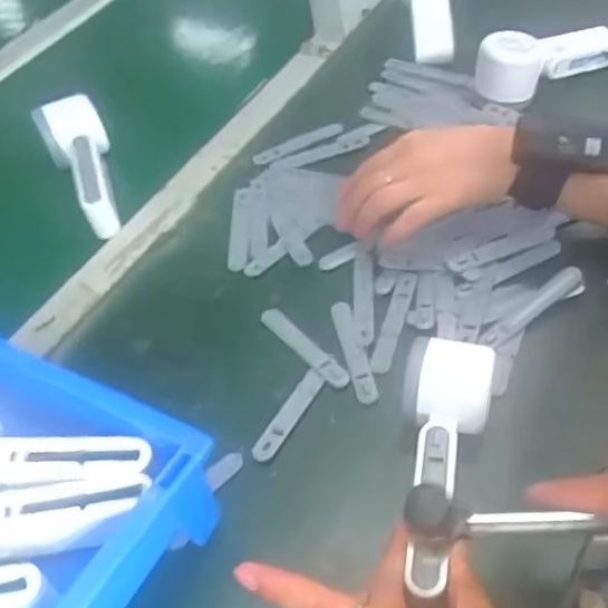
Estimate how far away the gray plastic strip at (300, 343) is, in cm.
51.4
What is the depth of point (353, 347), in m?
0.499
